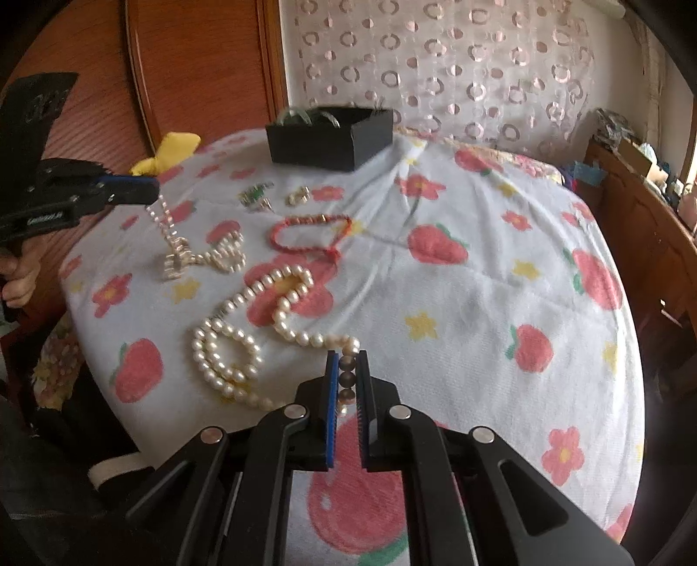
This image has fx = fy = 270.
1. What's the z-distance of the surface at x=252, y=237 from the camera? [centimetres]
21.3 centimetres.
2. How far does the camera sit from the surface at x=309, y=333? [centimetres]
15.2 centimetres.
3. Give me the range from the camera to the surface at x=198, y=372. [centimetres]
13.5 centimetres.
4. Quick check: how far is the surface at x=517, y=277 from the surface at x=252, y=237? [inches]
8.4 inches.
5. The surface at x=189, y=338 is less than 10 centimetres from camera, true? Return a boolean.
False
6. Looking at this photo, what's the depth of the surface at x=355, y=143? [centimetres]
25.5 centimetres.
